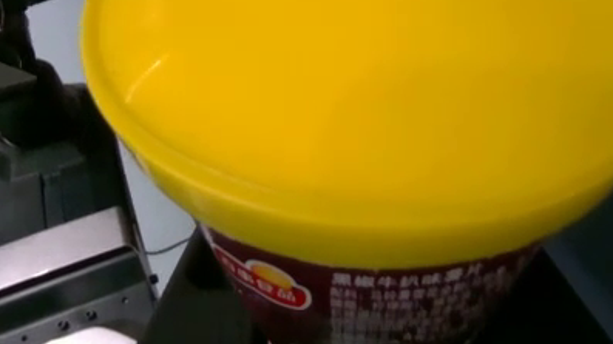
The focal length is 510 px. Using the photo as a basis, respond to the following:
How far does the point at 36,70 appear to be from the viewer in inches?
20.23

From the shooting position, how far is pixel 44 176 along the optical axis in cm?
55.5

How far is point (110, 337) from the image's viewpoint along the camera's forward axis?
0.459 metres

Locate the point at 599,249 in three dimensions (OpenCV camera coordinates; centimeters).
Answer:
(19.9, 5.2, 34.3)

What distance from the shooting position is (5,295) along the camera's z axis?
477mm

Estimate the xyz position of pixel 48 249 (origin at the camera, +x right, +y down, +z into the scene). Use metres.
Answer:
(-0.254, 0.076, 0.498)

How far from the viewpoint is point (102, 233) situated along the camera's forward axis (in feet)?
1.665

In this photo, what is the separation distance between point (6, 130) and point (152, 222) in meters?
0.943

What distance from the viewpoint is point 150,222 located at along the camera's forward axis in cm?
146.9

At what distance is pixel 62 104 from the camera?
57.0cm

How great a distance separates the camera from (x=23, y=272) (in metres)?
0.483

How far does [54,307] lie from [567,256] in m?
0.448

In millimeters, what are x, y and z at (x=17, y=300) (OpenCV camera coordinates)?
(-272, 121, 478)

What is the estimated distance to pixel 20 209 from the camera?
1.746 feet
